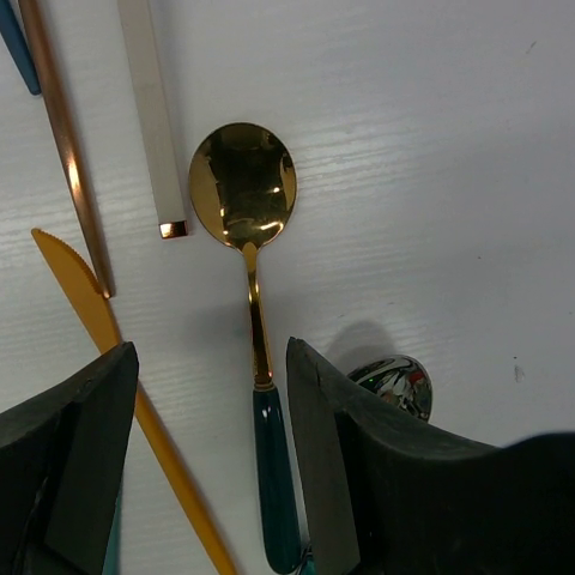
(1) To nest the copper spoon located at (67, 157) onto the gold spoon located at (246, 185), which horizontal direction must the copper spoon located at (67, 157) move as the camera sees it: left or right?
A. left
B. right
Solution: B
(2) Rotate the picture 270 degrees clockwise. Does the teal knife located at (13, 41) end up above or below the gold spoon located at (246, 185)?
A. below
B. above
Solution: A
